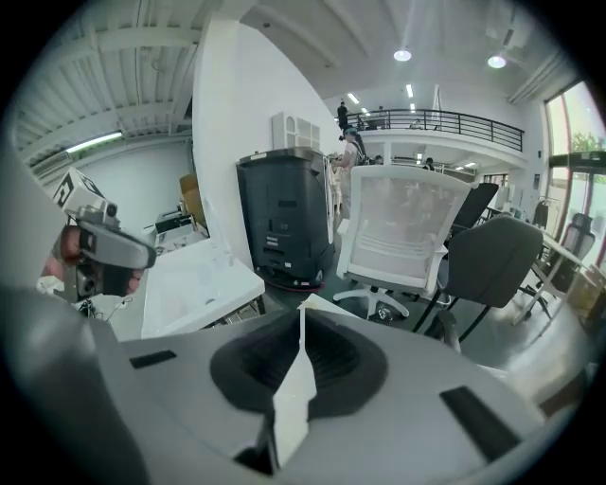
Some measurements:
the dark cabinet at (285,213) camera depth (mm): 902
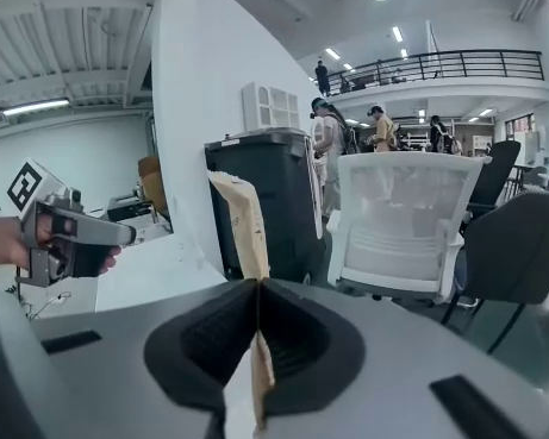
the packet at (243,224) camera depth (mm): 124
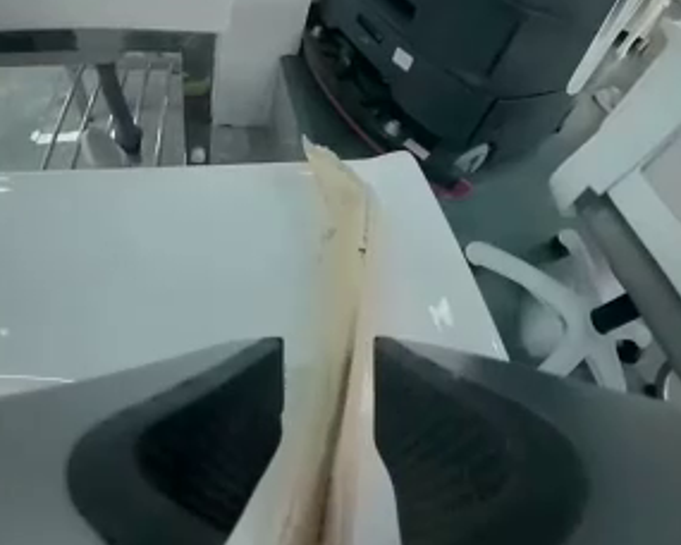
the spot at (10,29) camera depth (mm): 181
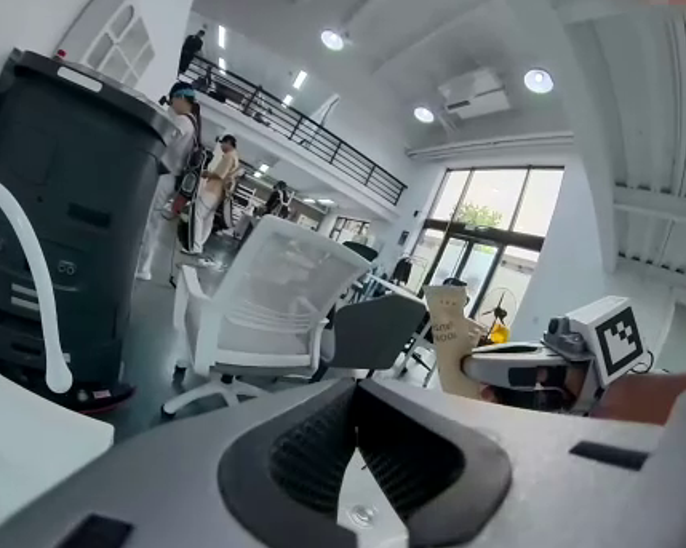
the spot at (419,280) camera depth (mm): 5842
